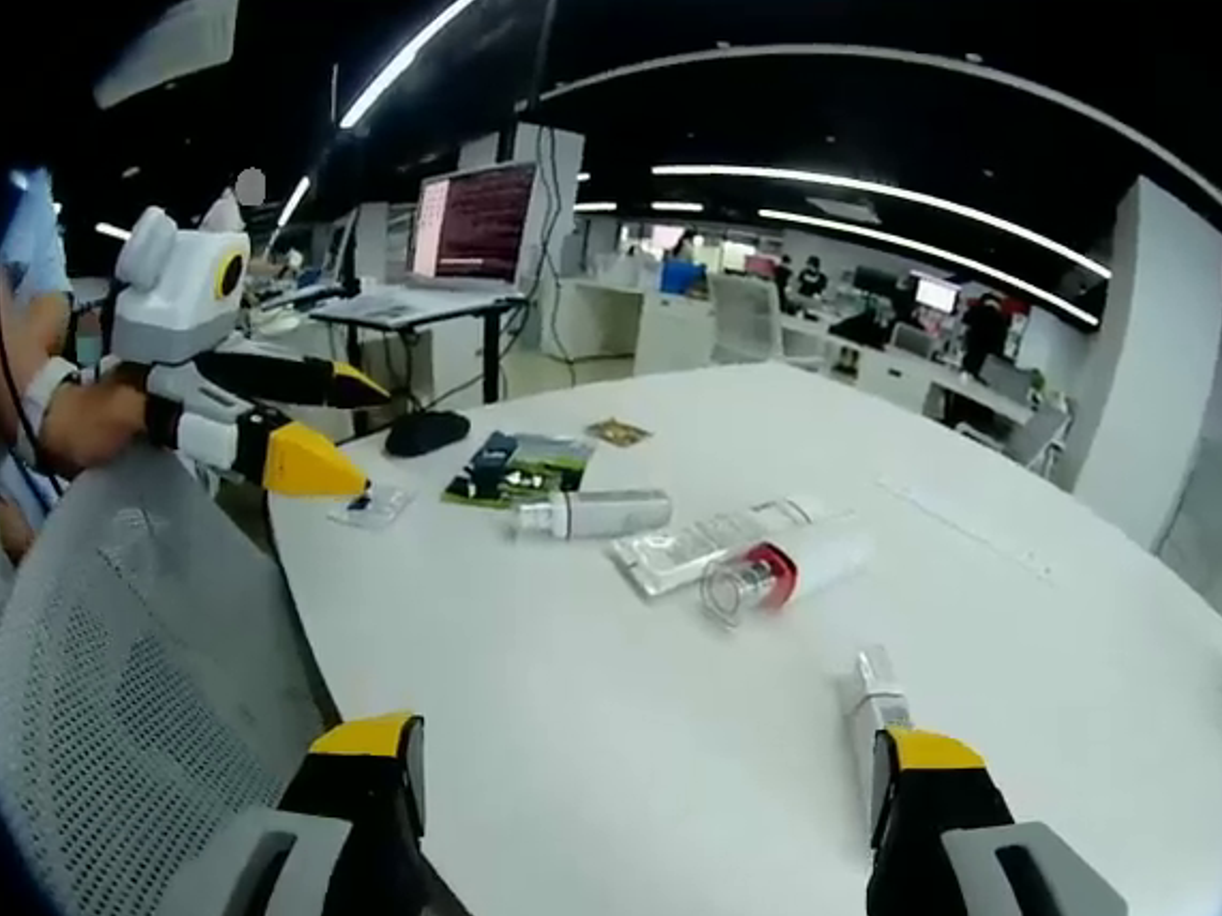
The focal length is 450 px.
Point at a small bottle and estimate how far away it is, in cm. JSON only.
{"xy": [561, 514], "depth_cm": 32.2}
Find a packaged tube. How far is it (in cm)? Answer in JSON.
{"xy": [775, 572], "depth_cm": 27.7}
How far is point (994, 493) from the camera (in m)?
0.573
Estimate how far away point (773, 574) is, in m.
0.275
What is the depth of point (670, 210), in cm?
480.5
